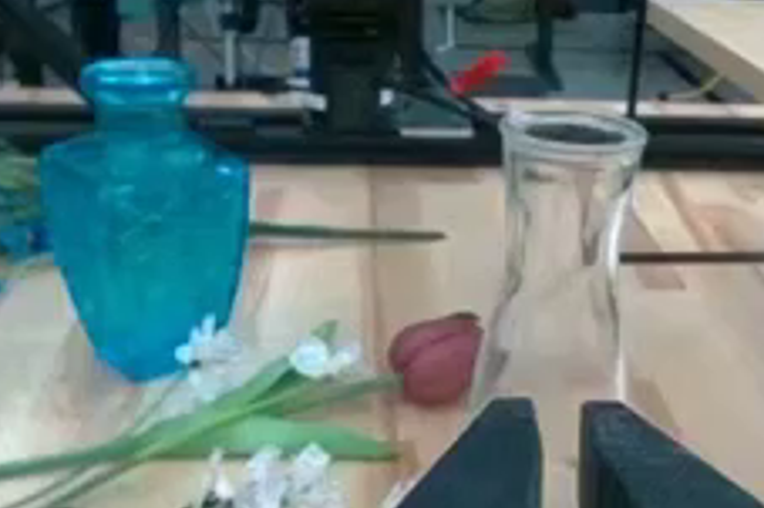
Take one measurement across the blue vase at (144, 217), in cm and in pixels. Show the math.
Actual size ≈ 13.3 cm
Edge pixels: (144, 58), (144, 378)
Apparent size = 378 - 58 = 320 px
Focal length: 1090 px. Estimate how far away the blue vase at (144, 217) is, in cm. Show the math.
Depth = focal length · actual size / apparent size = 1090 · 13.3 / 320 = 45.3 cm
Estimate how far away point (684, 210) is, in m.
0.698
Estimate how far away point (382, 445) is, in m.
0.425
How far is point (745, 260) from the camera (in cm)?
62.5
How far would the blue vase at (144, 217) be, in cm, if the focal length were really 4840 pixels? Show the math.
Depth = focal length · actual size / apparent size = 4840 · 13.3 / 320 = 201.2 cm
